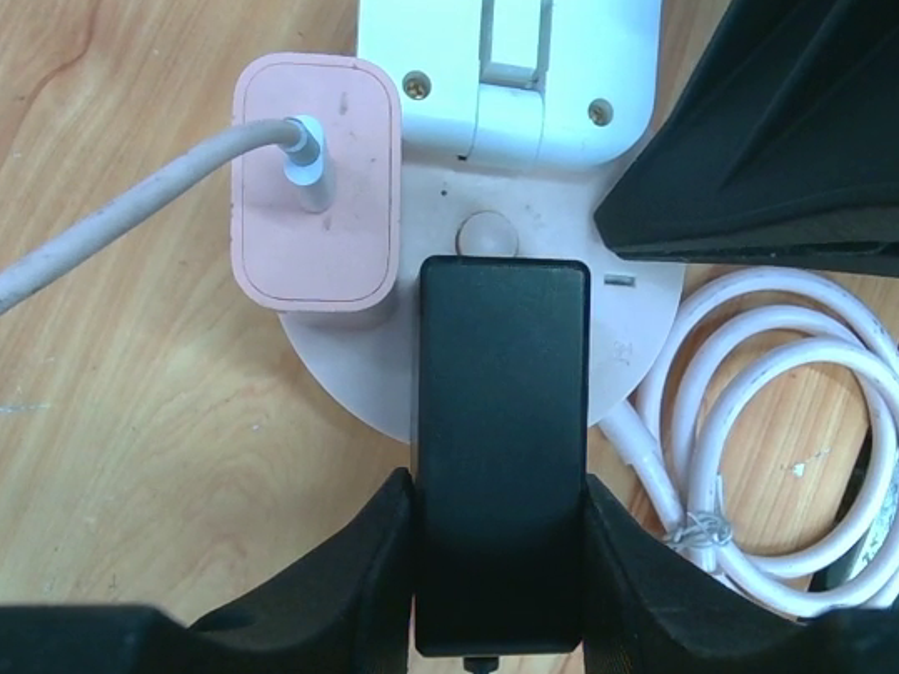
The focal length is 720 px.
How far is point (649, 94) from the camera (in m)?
0.16
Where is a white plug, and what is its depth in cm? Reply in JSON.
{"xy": [309, 169], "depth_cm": 11.3}
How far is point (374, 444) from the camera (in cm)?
19.1
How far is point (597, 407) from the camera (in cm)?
17.3
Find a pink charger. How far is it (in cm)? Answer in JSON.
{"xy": [314, 259], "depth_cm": 11.9}
